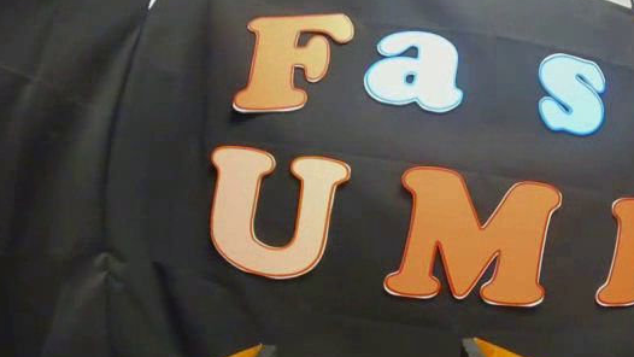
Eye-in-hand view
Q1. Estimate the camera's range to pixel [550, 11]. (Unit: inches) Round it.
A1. 35 inches

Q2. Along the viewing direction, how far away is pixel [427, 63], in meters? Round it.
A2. 0.90 meters

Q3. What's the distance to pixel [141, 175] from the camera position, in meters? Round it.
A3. 0.94 meters

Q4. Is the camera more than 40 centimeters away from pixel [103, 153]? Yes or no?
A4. Yes

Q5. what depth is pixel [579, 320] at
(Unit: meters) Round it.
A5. 0.69 meters

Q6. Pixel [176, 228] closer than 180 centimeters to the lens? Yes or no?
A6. Yes

